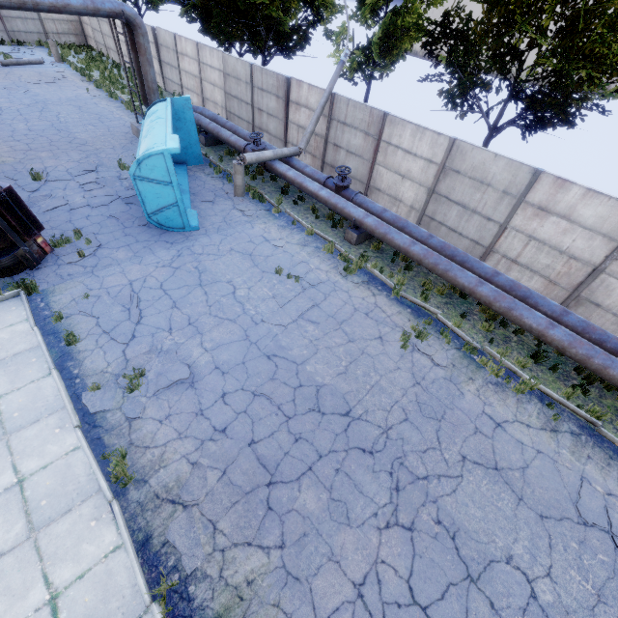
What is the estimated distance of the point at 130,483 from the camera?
5.56m

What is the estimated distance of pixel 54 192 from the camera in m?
11.9

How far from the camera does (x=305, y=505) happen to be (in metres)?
5.66

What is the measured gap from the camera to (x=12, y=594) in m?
4.43

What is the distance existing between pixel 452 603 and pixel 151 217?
12287 mm

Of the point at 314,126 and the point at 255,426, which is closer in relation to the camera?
the point at 255,426

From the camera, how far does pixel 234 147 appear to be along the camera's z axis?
49.2 ft

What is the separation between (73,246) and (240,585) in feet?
33.8

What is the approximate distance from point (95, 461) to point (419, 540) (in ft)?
19.7

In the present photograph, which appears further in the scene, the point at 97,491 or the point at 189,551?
the point at 97,491

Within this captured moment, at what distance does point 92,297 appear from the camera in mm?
8359

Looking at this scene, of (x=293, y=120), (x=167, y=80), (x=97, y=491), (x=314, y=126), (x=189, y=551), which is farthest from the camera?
(x=167, y=80)

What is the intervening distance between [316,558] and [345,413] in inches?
105

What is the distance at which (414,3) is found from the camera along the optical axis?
49.7 ft

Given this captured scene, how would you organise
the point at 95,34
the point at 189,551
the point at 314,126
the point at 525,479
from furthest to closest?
the point at 95,34 → the point at 314,126 → the point at 525,479 → the point at 189,551

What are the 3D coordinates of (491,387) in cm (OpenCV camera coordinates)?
(473, 204, 802)

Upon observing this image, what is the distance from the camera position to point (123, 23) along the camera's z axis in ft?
43.1

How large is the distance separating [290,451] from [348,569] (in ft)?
6.89

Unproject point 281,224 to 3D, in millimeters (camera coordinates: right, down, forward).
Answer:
(-1099, -3373, 12336)

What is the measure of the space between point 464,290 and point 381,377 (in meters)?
3.93

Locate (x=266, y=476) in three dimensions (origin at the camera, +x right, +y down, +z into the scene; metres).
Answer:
(-0.79, 3.17, 5.84)

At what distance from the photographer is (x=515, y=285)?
920cm

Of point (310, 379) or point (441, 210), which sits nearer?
point (310, 379)
